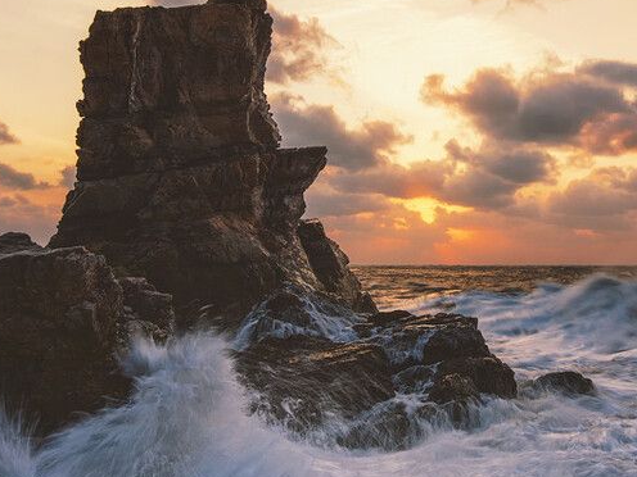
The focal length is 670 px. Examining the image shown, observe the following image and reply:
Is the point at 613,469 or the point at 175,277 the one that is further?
the point at 175,277

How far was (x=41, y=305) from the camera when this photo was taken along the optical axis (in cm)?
901

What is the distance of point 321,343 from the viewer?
13232 mm

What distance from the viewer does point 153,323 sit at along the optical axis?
1150 cm

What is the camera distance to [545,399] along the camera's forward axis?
12.4 m

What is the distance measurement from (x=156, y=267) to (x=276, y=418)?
694 cm

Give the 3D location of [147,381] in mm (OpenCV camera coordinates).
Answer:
(-2217, 1907, 9576)

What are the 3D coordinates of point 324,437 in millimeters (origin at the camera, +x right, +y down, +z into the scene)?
(139, 2787, 9626)

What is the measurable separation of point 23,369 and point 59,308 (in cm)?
82

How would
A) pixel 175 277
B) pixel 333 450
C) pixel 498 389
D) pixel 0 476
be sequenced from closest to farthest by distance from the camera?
pixel 0 476
pixel 333 450
pixel 498 389
pixel 175 277

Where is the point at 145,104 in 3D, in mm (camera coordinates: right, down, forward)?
(-4323, -3491, 18189)

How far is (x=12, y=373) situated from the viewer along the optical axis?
8749 mm

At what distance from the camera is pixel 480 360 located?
1236 cm

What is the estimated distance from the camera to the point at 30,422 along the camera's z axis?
8553 mm

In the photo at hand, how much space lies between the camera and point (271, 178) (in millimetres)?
19195

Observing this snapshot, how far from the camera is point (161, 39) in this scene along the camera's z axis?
18358mm

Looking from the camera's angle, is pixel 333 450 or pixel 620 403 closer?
pixel 333 450

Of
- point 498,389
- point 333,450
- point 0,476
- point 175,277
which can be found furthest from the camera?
point 175,277

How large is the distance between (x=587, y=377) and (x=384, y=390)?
5.43 m

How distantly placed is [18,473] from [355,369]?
559cm

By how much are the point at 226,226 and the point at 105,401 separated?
7913 mm

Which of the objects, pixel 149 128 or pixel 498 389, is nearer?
pixel 498 389

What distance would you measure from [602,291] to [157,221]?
2016 cm
